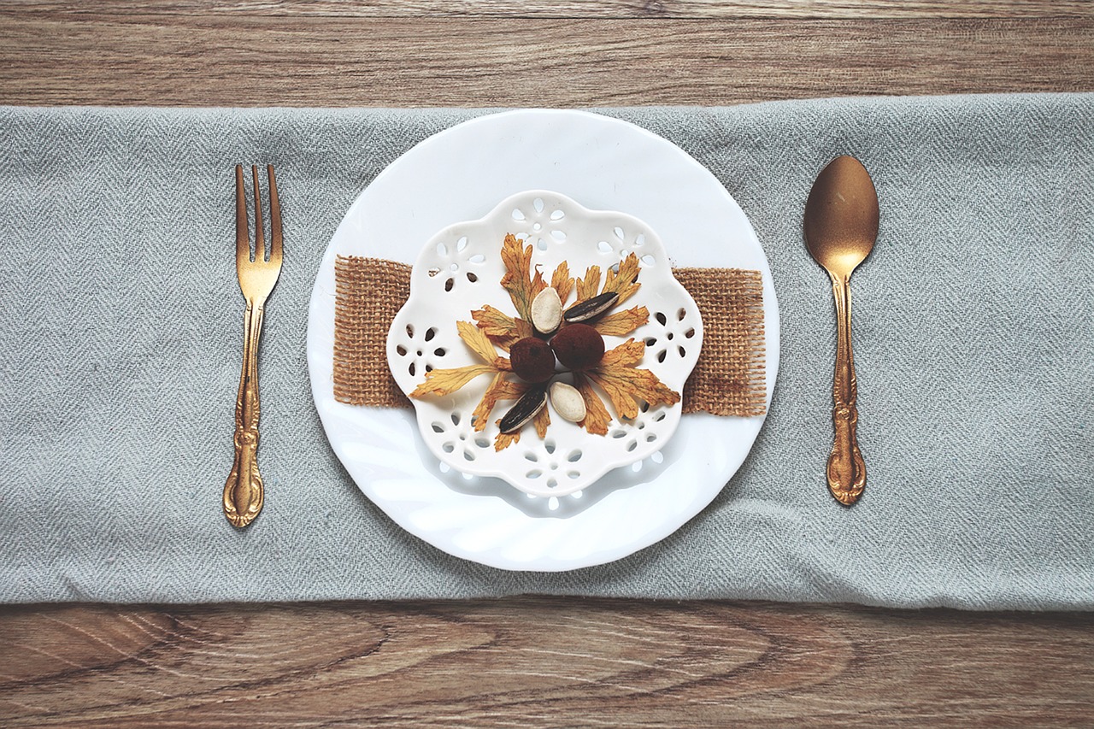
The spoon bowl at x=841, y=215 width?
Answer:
31 millimeters
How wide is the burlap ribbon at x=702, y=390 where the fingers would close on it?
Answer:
59 millimeters
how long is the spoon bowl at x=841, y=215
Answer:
52 millimeters
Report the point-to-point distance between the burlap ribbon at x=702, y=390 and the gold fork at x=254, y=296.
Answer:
195 millimeters
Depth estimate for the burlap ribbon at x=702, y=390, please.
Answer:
398 millimeters
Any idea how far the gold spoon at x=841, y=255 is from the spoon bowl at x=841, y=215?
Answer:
17 millimeters
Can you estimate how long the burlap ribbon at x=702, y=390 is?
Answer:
176 millimeters
